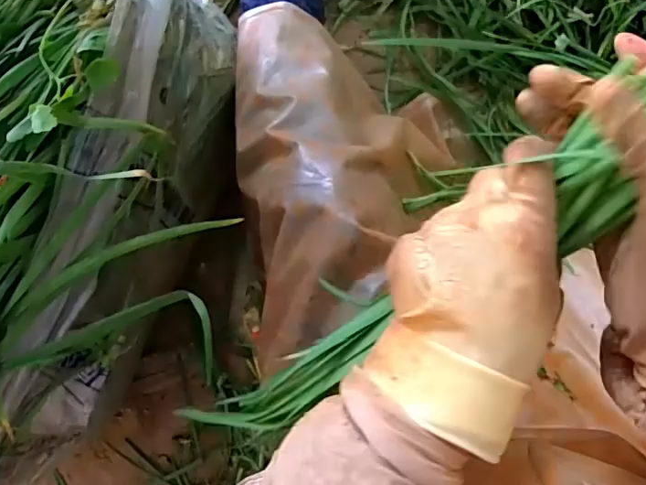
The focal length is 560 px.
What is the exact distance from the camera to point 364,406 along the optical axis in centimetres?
24.4

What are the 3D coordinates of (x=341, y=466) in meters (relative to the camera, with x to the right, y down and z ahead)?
(0.006, 0.096, 0.231)

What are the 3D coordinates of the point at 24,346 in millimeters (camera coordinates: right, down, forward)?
(-208, 59, 341)

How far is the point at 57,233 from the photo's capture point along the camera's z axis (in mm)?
342

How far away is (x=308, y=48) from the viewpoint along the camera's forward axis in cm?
52.4

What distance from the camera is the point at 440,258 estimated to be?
0.242 metres

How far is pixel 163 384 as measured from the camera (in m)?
0.685

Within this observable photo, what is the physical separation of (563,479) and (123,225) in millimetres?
358

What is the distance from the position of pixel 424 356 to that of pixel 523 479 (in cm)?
9.1

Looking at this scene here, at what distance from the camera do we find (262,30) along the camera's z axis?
21.13 inches

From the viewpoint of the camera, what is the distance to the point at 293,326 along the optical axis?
0.406m

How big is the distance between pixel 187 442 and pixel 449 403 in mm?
531

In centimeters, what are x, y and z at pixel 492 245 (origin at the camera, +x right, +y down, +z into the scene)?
(7.1, 0.1, 23.1)

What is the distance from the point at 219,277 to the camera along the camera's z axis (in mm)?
692

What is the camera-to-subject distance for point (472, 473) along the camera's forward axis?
0.279 meters
